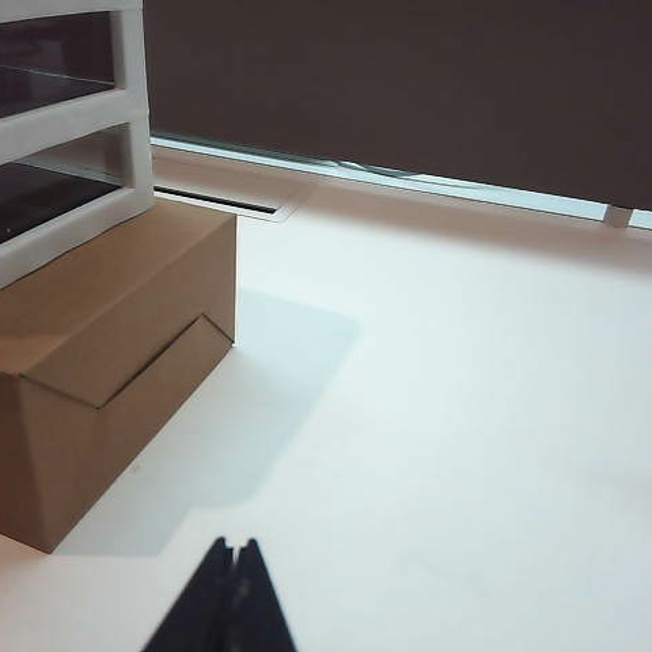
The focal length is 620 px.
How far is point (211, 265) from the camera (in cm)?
32.9
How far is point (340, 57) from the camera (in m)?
0.606
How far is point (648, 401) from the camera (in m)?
0.371
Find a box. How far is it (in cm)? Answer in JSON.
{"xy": [3, 414], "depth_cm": 22.1}
